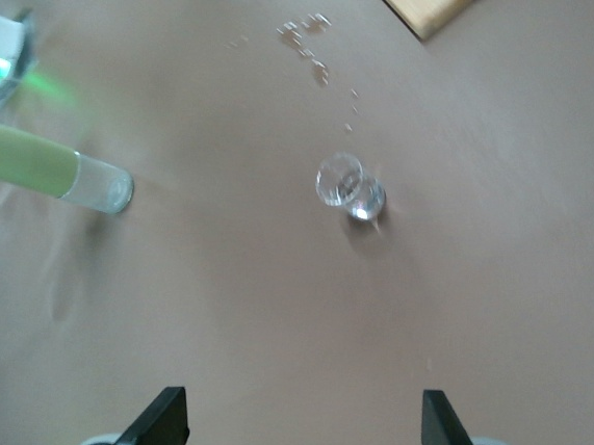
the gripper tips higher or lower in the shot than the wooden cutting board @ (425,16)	lower
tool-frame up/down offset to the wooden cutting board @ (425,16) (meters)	up: 0.27
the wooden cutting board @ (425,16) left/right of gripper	right
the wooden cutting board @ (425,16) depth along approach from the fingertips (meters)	0.27
